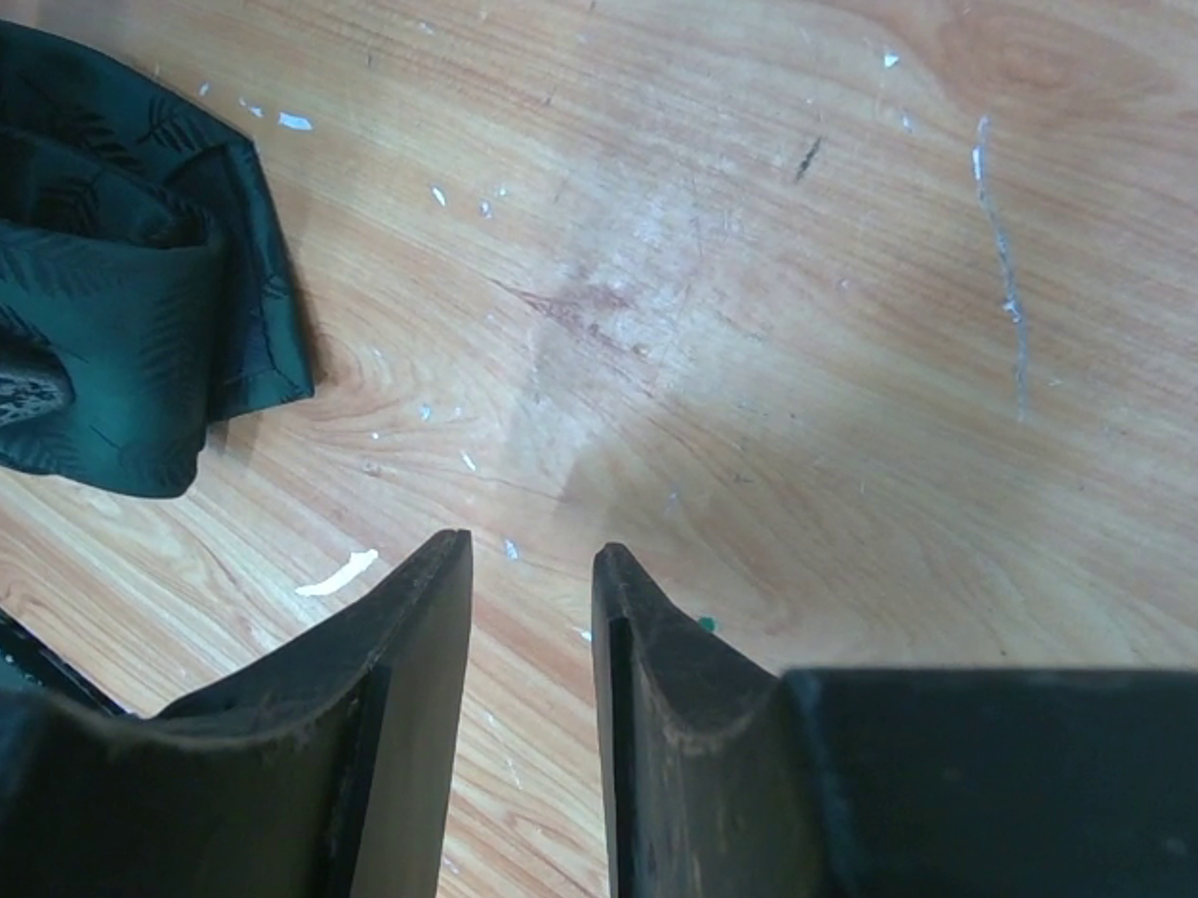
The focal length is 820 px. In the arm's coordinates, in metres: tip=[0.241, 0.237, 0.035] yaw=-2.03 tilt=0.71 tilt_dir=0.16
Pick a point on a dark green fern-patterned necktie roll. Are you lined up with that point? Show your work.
Dark green fern-patterned necktie roll: at (94, 258)
Where the gripper would land if it went straight down: (577, 512)
Error right in the picture ≈ -0.087 m
Error up in the picture ≈ 0.052 m
Picture right, in the arm's axes = (cos(yaw), sin(yaw)) = (cos(-2.03), sin(-2.03)) = (-0.443, -0.896)
Picture up, in the arm's axes = (-sin(yaw), cos(yaw)) = (0.896, -0.443)
Move = error right × picture right + error up × picture up = -0.087 × (-0.443, -0.896) + 0.052 × (0.896, -0.443) = (0.085, 0.055) m
New position = tip + move = (0.241, 0.237) + (0.085, 0.055) = (0.326, 0.292) m
Length of the move = √(0.085² + 0.055²) = 0.101 m
Lined up (within 0.02 m)? 0.101 ≥ 0.02, so no
